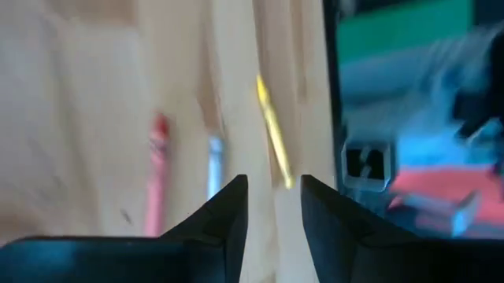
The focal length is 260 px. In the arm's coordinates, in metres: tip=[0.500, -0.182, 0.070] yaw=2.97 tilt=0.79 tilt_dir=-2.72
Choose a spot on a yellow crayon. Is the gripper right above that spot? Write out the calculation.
Yellow crayon: at (268, 112)
Where the gripper would land: (194, 177)
Offset right in the image ≈ 0.060 m
Offset up in the image ≈ 0.050 m
Image right, in the arm's axes = (cos(yaw), sin(yaw)) = (cos(2.97), sin(2.97)) = (-0.985, 0.171)
Image up, in the arm's axes = (-sin(yaw), cos(yaw)) = (-0.171, -0.985)
Move = offset right × image right + offset up × image up = 0.060 × (-0.985, 0.171) + 0.050 × (-0.171, -0.985) = (-0.068, -0.039) m
Goal = tip + move = (0.500, -0.182) + (-0.068, -0.039) = (0.432, -0.221) m
Length of the move = √((-0.068)² + (-0.039)²) = 0.078 m
Lined up (within 0.02 m)? 0.078 ≥ 0.02, so no
